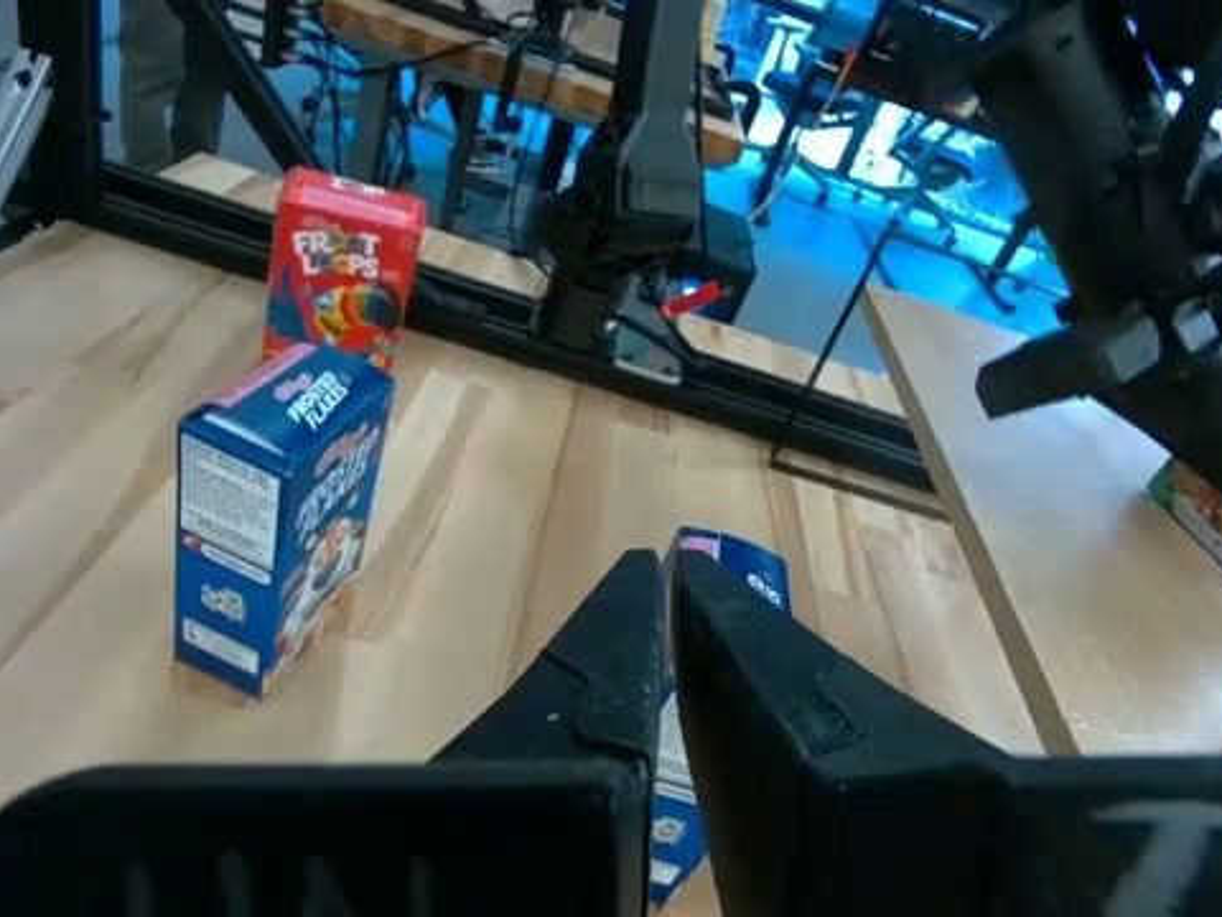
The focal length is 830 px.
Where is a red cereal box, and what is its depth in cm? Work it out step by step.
Position in the image: (350, 225)
Endpoints: (271, 260), (411, 289)
Span in pixels = √((411 − 271)² + (289 − 260)²) = 143 px
True span ≈ 7.4 cm
Distance = focal length × true span ÷ span in pixels = 830 × 7.4 ÷ 143 = 43.0 cm
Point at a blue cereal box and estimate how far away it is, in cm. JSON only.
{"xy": [283, 436], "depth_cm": 26.6}
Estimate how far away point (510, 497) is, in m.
0.474
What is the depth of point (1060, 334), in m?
0.289
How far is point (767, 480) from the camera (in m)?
0.574
